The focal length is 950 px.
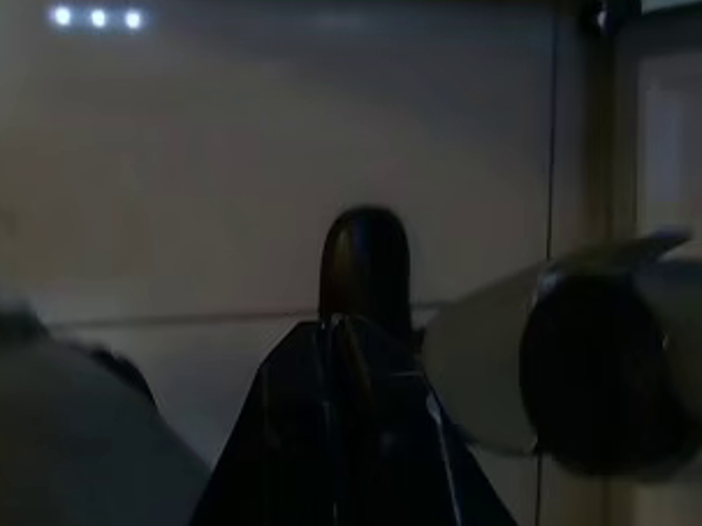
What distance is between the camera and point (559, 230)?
2.370 ft

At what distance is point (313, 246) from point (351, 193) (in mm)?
47

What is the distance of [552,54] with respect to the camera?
71.2cm

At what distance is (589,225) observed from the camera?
2.389ft

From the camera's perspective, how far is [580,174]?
28.55 inches

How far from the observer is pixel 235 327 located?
636mm

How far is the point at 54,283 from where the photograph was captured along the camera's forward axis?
1.896 ft

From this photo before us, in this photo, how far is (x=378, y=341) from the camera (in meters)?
0.096

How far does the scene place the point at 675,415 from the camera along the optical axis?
33.4 centimetres

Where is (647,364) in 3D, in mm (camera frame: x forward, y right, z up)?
(339, 102, -35)

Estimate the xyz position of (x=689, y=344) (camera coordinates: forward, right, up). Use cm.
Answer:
(32.6, 11.2, -2.7)

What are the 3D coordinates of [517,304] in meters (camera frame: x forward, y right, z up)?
(0.383, 0.065, -0.016)

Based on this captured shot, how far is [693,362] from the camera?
32.4 centimetres
